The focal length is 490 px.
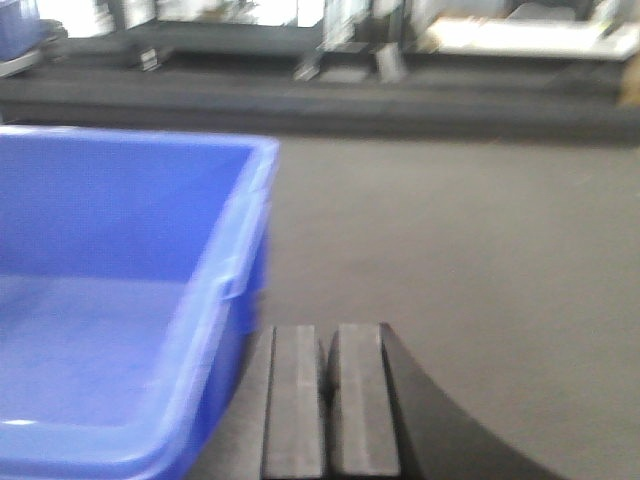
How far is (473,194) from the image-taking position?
79.9 centimetres

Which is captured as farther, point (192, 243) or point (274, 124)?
point (274, 124)

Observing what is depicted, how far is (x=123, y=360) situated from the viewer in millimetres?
459

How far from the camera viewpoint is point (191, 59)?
1.828 m

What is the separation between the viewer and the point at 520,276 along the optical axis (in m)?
0.603

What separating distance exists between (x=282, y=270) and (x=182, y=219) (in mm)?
139

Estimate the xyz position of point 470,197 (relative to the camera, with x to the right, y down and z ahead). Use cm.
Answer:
(24.1, -4.2, 79.2)

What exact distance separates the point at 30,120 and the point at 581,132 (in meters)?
1.123

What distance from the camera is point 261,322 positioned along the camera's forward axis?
1.701 ft

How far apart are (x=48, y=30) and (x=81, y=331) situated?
1391 millimetres

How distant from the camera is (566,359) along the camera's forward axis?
0.483 meters

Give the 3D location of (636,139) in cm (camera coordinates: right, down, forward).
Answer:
(63.9, -17.0, 100.6)

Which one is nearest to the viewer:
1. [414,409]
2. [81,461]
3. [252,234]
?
[414,409]

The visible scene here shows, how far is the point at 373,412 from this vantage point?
0.085 m

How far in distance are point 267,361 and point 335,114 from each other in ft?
3.047

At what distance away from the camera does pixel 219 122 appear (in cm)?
102.3

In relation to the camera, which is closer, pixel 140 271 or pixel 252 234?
pixel 252 234

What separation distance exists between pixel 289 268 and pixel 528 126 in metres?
0.650

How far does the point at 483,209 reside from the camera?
75.6 cm

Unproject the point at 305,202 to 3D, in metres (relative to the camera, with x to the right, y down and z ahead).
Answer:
(-0.021, -0.033, 0.763)

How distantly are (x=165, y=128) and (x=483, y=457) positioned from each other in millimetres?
1028

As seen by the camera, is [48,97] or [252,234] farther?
[48,97]

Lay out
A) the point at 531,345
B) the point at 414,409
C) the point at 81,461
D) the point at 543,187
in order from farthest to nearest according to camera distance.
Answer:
the point at 543,187
the point at 531,345
the point at 81,461
the point at 414,409
